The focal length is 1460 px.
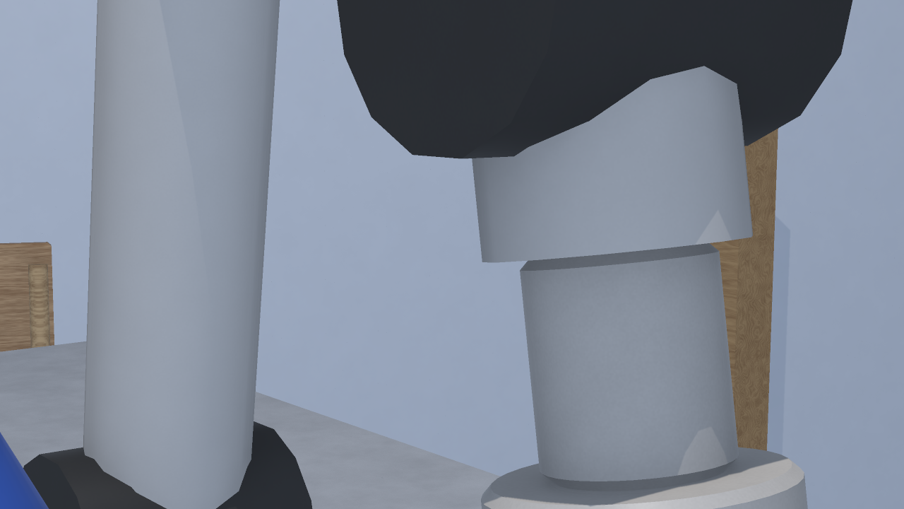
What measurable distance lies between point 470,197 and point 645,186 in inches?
96.57

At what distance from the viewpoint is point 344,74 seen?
2.69 metres

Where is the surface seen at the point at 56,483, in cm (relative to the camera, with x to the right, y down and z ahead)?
(-15.8, 9.1, 58.5)

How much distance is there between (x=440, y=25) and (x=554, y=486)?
119 millimetres

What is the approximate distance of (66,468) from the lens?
0.58m

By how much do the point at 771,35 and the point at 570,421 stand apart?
0.11 metres

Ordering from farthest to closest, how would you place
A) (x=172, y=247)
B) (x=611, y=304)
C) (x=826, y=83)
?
(x=826, y=83), (x=172, y=247), (x=611, y=304)

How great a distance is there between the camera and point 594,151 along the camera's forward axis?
0.34m

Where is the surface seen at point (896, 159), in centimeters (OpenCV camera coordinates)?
(92.5, -19.8, 304.7)

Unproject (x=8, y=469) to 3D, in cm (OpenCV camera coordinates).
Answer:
(-12.3, 5.9, 40.5)

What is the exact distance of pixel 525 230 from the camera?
0.35m

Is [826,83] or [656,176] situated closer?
[656,176]

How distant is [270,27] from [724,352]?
264mm

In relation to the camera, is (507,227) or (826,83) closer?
(507,227)

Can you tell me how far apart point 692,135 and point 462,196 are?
244.4 centimetres

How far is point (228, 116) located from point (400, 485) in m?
0.81

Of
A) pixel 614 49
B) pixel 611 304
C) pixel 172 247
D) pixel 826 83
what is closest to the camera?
pixel 614 49

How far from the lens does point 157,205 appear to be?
0.55 m

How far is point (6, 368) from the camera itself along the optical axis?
70.64 inches

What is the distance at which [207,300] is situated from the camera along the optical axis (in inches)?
22.36

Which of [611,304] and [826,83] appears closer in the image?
[611,304]

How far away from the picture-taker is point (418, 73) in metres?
0.35

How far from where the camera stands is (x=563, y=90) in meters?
0.33
